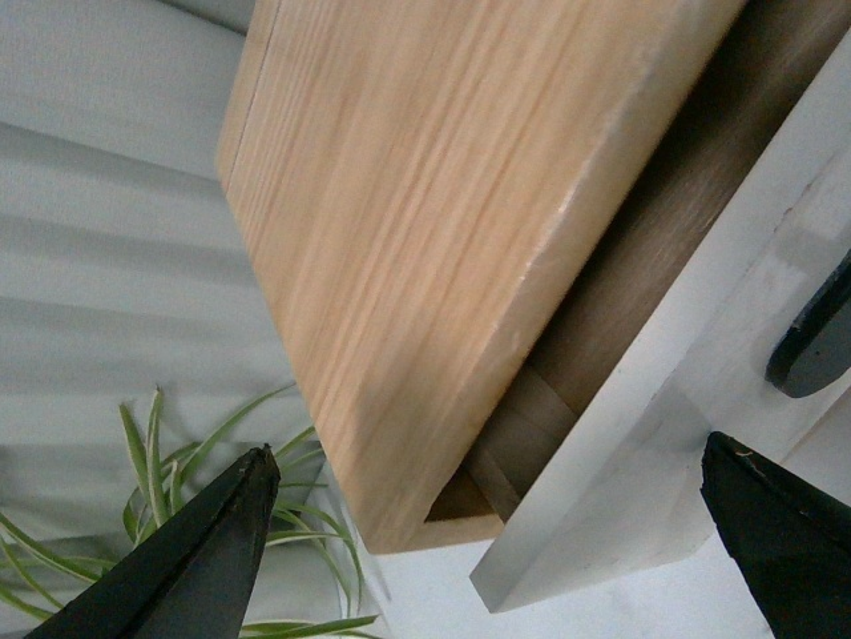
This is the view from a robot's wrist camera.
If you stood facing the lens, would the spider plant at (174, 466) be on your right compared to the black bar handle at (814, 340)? yes
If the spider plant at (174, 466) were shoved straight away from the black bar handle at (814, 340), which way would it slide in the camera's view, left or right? left
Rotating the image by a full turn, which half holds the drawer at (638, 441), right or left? right
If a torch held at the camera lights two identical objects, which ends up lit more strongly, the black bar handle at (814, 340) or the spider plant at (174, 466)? the black bar handle
